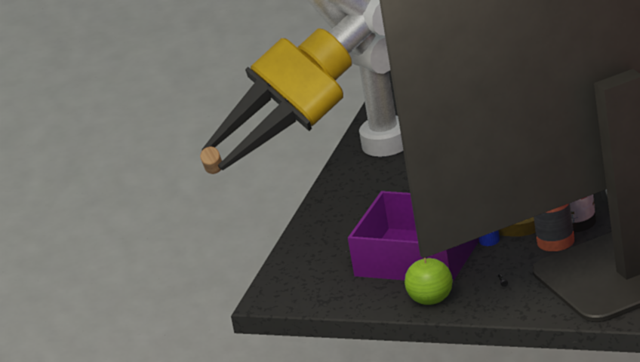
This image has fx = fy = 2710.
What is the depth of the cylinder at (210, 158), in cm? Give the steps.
True size: about 3.6 cm
Edge pixels: (206, 148), (216, 172)
Size in pixels = sqrt((216 - 206)^2 + (172 - 148)^2) = 26 px
Distance = focal length * true size / size in pixels = 2710 * 3.6 / 26 = 375.2 cm
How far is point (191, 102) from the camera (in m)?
6.11
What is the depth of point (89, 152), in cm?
596.7
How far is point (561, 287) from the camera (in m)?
3.41
